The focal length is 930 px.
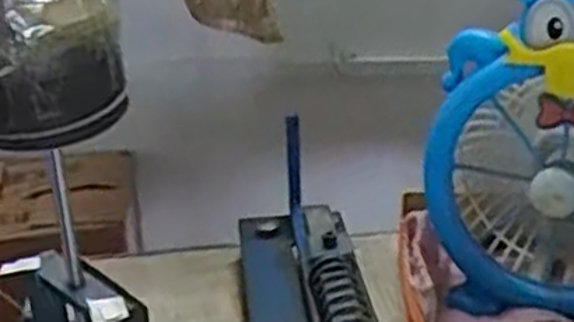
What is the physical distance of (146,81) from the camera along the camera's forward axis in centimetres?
117.6

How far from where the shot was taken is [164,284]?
0.876m

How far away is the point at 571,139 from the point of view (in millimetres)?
763

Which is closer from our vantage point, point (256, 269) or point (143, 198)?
point (256, 269)

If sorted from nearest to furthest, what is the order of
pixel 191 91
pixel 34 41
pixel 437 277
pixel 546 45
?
pixel 34 41, pixel 546 45, pixel 437 277, pixel 191 91

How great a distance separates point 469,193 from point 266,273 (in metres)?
0.206

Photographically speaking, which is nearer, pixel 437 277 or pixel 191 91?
pixel 437 277

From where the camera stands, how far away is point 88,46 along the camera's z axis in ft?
1.073

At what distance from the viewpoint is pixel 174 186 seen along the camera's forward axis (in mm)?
1351

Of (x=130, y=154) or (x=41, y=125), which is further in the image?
(x=130, y=154)

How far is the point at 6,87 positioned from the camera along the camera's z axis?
320 mm

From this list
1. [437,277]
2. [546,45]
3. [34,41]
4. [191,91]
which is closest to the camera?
[34,41]

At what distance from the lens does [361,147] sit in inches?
49.02

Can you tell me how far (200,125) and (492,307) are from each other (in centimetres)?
65.6

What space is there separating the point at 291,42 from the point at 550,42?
0.532 m

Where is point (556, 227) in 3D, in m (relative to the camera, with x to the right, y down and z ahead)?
(0.249, 0.062, 0.843)

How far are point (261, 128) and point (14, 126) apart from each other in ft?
3.373

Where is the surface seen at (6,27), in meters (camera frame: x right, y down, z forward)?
(-0.092, -0.044, 0.313)

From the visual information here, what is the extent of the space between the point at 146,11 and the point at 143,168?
0.407 m

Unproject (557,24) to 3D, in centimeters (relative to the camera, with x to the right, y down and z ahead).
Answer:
(21.4, -10.8, 71.9)

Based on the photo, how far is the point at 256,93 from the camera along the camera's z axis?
1.298 metres

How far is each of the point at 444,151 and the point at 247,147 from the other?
60.9 cm

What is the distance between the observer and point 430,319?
78.3 cm
